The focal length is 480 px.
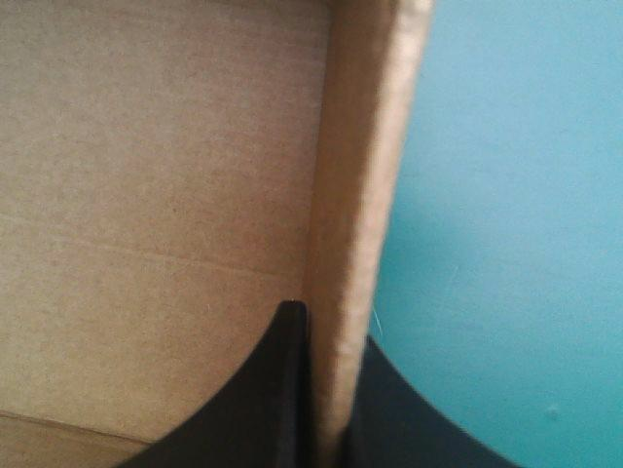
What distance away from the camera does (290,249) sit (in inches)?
6.87

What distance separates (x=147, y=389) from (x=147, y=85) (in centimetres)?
11.4

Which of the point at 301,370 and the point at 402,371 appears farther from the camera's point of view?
the point at 402,371

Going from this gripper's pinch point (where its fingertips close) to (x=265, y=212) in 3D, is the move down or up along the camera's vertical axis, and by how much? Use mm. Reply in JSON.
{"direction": "up", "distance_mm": 32}

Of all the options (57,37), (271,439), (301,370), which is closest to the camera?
(271,439)

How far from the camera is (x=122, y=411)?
0.190m

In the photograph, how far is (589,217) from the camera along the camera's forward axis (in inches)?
6.84

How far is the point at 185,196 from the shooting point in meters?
0.173

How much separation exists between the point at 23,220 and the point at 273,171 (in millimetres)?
97

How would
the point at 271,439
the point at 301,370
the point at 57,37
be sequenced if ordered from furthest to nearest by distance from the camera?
1. the point at 57,37
2. the point at 301,370
3. the point at 271,439

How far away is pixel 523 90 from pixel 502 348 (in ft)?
0.312

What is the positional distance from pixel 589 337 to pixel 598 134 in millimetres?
75

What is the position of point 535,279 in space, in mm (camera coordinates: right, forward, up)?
(83, 178, -25)

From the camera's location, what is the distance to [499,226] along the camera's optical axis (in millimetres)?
177

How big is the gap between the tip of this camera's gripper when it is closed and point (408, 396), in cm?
4.6

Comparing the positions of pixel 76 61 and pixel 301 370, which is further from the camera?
pixel 76 61

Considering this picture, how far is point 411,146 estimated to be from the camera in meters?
0.176

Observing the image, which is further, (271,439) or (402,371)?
(402,371)

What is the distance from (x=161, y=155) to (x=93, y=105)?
3.0cm

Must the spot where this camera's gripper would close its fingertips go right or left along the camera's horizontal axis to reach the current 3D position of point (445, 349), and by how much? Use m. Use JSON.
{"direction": "right", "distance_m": 0.050}

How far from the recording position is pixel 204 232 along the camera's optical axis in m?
0.175

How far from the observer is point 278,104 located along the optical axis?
0.550 feet

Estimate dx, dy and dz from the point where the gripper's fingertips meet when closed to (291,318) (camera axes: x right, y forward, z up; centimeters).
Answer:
(-0.6, -1.4, 0.8)

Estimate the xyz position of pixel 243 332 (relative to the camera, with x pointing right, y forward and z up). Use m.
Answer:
(-0.025, 0.182, -0.046)

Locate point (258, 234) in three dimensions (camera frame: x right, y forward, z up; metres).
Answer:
(-0.019, 0.175, -0.008)

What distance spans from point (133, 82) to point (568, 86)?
5.94 inches

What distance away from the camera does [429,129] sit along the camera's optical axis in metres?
0.174
